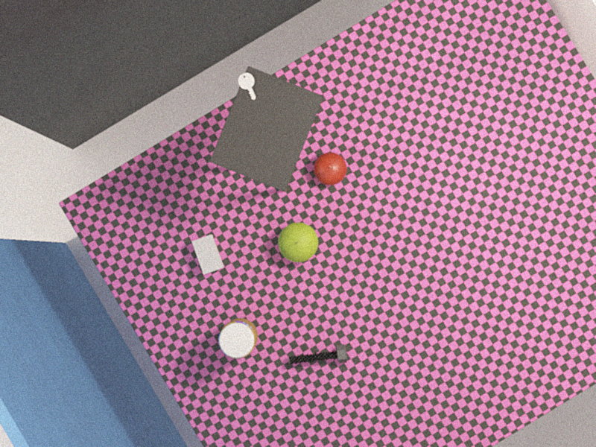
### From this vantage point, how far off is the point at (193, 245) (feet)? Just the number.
6.8

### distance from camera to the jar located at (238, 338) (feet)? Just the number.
6.5

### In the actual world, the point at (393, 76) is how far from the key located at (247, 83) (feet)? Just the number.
1.3

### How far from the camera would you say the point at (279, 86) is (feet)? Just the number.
6.1

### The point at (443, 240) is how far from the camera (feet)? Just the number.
6.9

